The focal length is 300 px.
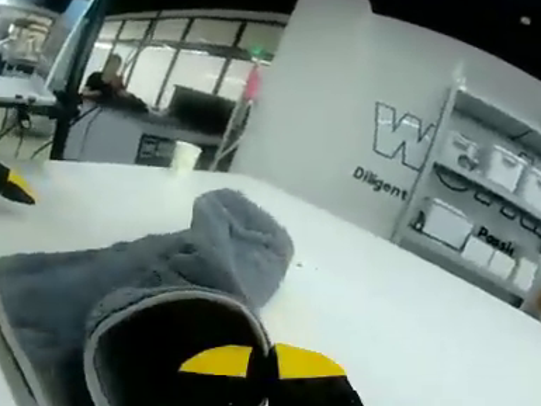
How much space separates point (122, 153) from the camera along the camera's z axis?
2.080m

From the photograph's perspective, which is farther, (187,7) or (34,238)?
(187,7)

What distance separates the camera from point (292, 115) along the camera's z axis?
273.4 cm

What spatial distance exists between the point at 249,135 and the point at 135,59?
3.212 meters

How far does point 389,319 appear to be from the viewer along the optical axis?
0.393 metres

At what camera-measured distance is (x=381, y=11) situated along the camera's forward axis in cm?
236.4

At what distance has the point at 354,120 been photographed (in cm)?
257.6

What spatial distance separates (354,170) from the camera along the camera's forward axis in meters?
2.617

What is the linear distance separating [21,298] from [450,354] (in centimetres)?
50.4

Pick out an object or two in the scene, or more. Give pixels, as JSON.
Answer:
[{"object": "towel", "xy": [125, 280]}]

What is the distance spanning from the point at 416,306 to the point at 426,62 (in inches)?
103.74

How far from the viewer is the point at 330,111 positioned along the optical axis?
2634 mm

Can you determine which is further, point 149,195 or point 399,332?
point 149,195

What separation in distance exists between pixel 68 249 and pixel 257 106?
272.5 centimetres

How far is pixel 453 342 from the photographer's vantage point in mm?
380

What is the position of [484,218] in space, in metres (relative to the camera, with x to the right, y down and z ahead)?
(1.891, 0.126, 2.133)

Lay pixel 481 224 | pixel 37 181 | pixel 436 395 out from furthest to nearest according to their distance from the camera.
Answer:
pixel 481 224 → pixel 37 181 → pixel 436 395

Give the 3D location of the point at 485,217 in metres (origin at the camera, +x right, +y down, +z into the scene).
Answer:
(1.901, 0.113, 2.124)
